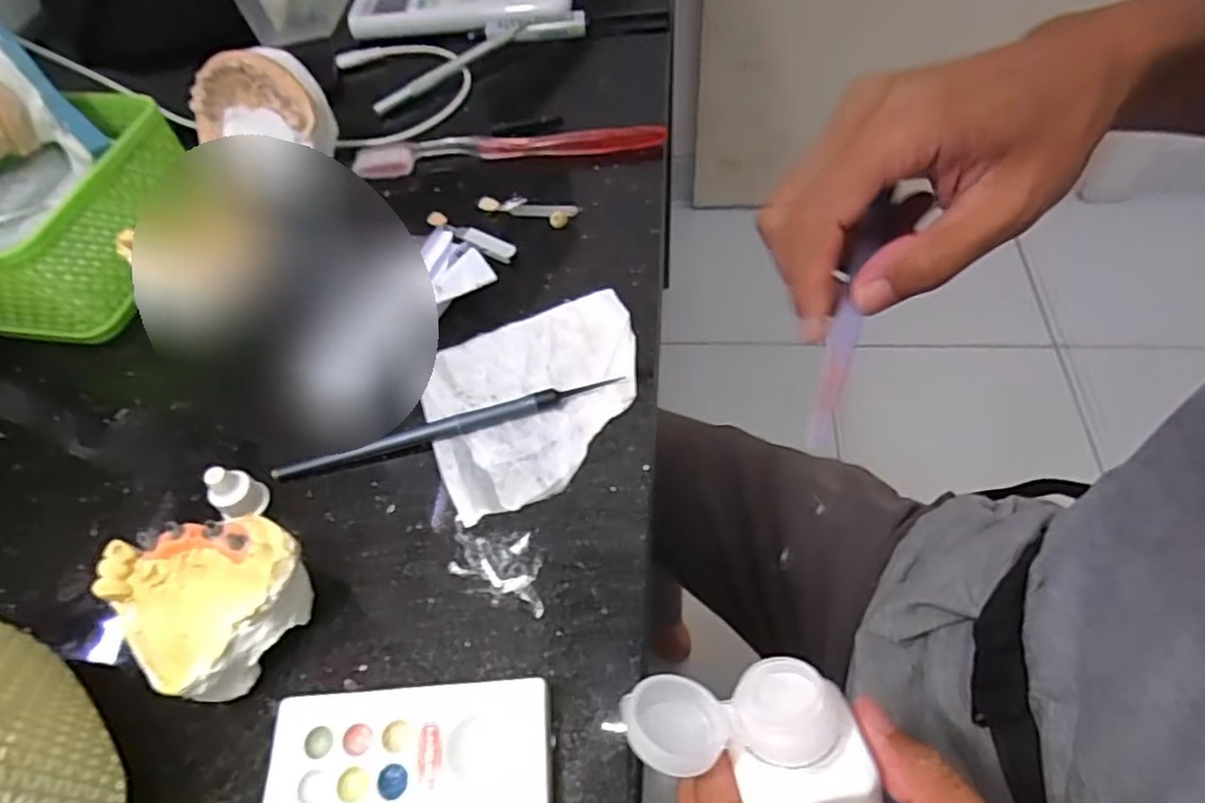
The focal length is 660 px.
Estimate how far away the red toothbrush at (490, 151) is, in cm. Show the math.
Edges: (351, 165), (667, 133)
Actual size across the line of sight: about 19.4 cm
Apparent size = sqrt((667 - 351)^2 + (165 - 133)^2) = 318 px
Depth = focal length * actual size / apparent size = 660 * 19.4 / 318 = 40.3 cm
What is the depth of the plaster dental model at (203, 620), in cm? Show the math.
Edges: (92, 588), (313, 590)
Actual size across the line of sight: about 8.3 cm
Apparent size = sqrt((313 - 92)^2 + (590 - 588)^2) = 221 px
Depth = focal length * actual size / apparent size = 660 * 8.3 / 221 = 24.8 cm
